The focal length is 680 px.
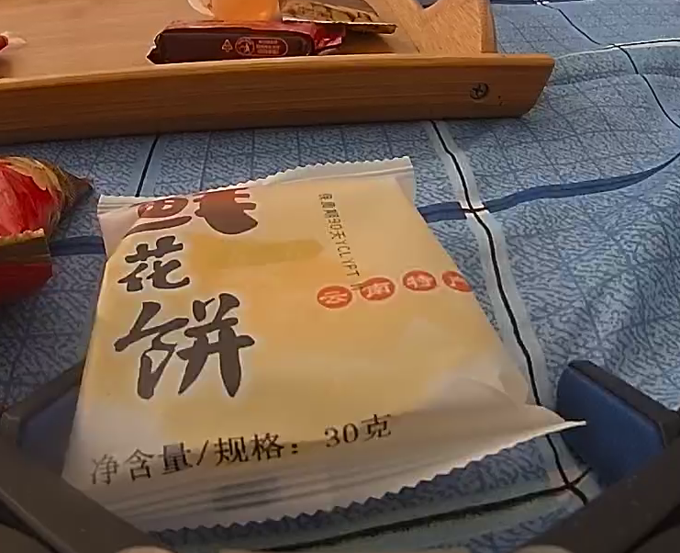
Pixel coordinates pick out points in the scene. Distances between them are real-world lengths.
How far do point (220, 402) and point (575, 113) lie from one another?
211 mm

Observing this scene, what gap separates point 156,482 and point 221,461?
0.036 ft

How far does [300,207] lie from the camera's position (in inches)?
6.06

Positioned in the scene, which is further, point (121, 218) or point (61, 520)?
point (121, 218)

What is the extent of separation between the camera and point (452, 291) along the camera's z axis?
0.133 m

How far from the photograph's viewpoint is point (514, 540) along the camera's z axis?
120mm

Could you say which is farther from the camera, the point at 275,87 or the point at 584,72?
the point at 584,72

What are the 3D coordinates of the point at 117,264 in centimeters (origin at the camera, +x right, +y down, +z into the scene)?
(-5.1, -0.2, 15.1)

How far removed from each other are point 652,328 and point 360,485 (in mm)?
101

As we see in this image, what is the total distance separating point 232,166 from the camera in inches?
9.23

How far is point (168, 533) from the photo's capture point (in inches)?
4.02

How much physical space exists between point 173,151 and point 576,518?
0.684ft

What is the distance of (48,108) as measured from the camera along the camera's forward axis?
24.0 centimetres

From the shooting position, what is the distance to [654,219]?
7.51 inches

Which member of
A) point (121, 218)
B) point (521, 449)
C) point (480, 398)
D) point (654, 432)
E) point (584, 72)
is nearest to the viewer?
point (654, 432)

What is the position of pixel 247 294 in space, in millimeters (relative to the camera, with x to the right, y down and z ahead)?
(-18, 4, 132)

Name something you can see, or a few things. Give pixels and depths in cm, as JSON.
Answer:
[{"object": "yellow flower-cake packet", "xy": [282, 334], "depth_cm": 12.2}]

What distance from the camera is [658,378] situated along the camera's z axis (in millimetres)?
152
